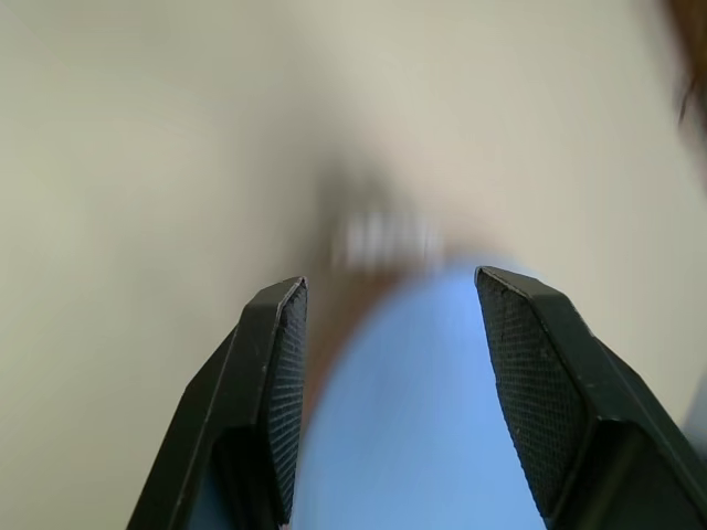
What's the depth to the spot at (492, 320)? Give it in cm. No need to be exact. Leave out the unit.
=> 10
What distance separates the spot at (609, 366) from the spot at (277, 507)? Give it in cm. No need to be exact. Leave out the unit.
=> 5
The spot at (277, 507) is how far from the camera? Give it in cm. No need to be exact. Leave out the unit.
=> 7
i need the depth for the spot at (492, 274)
Give it in cm. No need to be exact. Leave out the unit.
=> 9
What's the depth of the spot at (263, 389) in this frame? Give it in cm. No need to be exact. Leave out the unit.
=> 6
what is distance of the spot at (542, 377) to the camera
Give it in cm. No need to be exact. Leave out the unit.
=> 7
